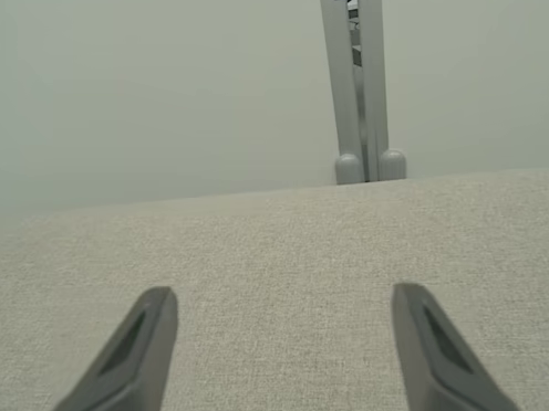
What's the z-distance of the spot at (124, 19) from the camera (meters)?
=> About 0.820 meters.
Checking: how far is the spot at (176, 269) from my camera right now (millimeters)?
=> That's 412 millimeters.
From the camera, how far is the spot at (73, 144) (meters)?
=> I'd estimate 0.936 meters.
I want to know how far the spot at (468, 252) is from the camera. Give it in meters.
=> 0.373 meters or so.
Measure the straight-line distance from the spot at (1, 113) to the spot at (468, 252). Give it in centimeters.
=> I'd say 83.0 centimeters.
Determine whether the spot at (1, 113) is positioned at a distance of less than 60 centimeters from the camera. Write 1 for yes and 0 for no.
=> 0
